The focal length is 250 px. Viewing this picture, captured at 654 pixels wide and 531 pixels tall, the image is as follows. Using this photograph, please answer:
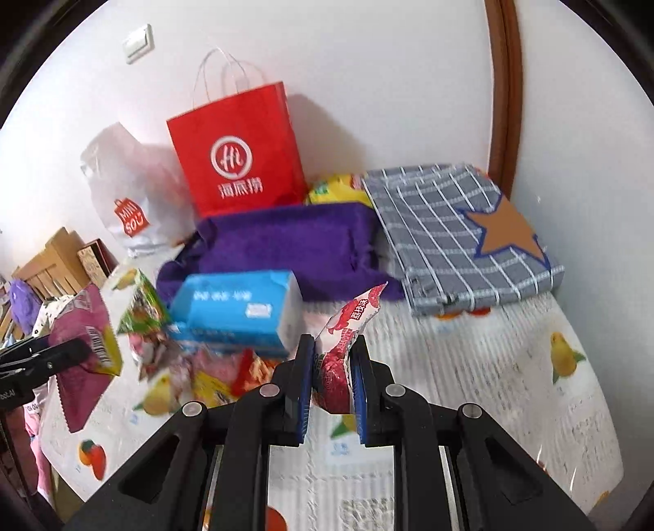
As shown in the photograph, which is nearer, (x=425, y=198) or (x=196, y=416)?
(x=196, y=416)

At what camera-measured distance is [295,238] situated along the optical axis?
43.1cm

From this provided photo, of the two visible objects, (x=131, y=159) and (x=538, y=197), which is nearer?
(x=131, y=159)

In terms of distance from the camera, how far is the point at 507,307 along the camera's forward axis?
0.888ft

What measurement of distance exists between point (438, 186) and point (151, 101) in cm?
68.2

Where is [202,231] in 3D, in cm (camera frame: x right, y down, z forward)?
(-26.4, -9.4, 46.0)

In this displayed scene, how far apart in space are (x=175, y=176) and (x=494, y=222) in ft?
2.169

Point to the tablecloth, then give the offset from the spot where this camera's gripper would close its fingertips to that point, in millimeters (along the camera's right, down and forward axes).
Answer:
(470, 392), offset (136, 78, 75)

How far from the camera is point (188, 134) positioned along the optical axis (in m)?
0.358

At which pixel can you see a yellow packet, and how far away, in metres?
[213, 388], 0.208 metres

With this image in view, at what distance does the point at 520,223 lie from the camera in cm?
32.9

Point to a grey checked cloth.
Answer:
[462, 233]

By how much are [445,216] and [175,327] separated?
1.429 ft

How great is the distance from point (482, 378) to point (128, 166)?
66.5cm

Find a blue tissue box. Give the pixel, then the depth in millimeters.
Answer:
(237,311), 248 millimeters

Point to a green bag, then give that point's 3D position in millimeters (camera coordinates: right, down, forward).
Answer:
(143,306), at (-213, 33, 226)

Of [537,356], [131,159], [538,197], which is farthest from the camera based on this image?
[538,197]

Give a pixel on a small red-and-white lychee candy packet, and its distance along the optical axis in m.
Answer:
[348,331], 0.111 m

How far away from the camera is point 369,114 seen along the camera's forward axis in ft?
1.460

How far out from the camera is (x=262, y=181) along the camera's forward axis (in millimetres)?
435

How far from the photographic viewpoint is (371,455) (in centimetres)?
17.6

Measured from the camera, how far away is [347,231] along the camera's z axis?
419 mm

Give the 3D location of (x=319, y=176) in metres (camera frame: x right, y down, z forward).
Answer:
(-0.028, -0.229, 0.535)
